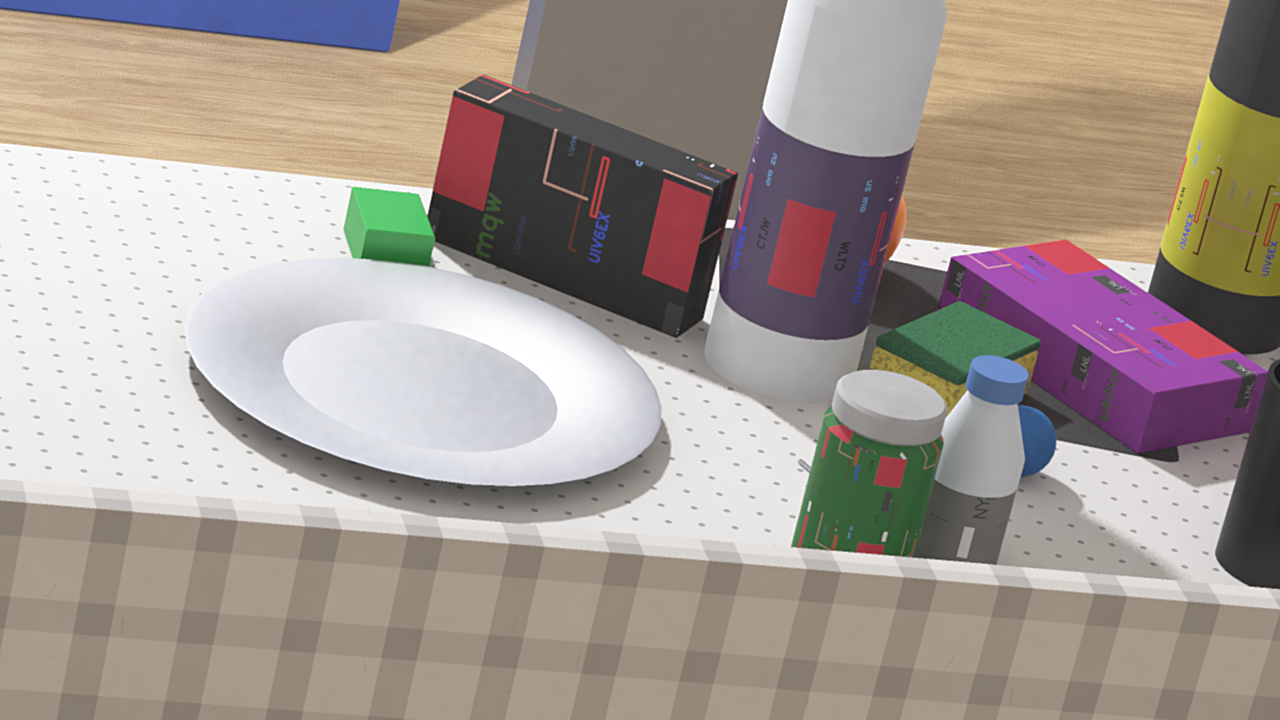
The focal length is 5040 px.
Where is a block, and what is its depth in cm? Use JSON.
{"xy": [388, 226], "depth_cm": 288.7}
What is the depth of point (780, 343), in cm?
284.4
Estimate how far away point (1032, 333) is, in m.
2.947
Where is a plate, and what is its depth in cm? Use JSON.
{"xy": [423, 371], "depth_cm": 278.5}
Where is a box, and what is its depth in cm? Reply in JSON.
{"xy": [1111, 346], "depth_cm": 292.2}
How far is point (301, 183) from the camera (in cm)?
298.8
